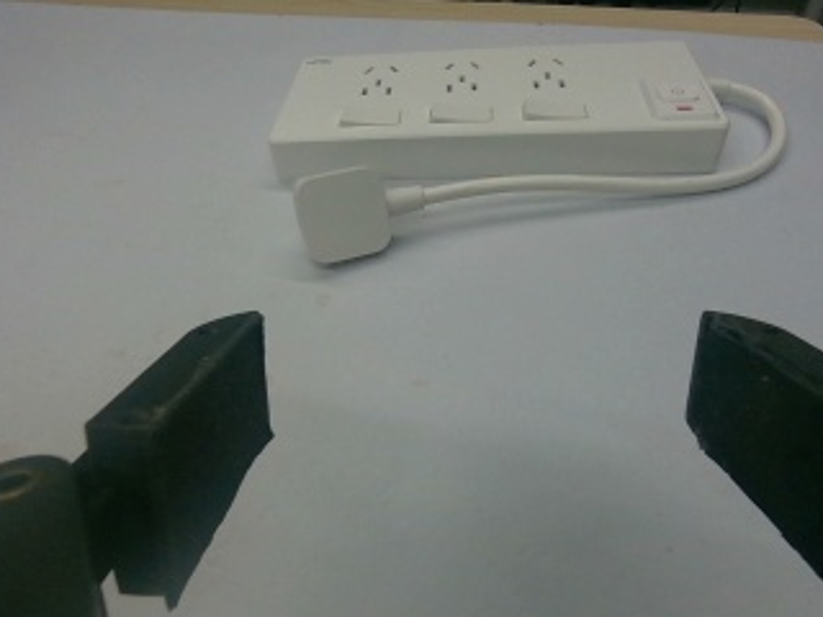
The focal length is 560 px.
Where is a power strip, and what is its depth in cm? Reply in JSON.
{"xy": [579, 109], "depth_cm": 26.1}
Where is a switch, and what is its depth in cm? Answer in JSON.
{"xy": [538, 109], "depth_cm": 26.2}
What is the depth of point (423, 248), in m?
0.244
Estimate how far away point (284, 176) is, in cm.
27.9
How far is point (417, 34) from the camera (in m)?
0.391
